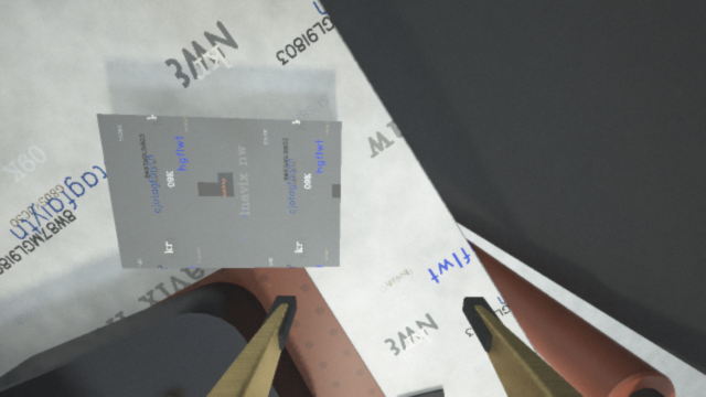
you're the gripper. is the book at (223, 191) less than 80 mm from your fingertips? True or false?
False.
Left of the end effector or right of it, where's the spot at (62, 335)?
Left.
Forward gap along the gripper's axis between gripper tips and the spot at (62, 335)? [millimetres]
98 mm.
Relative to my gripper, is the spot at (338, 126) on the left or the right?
Left.
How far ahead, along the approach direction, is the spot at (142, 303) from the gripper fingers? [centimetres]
11 cm.
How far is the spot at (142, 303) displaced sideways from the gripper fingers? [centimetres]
Left 23 cm.
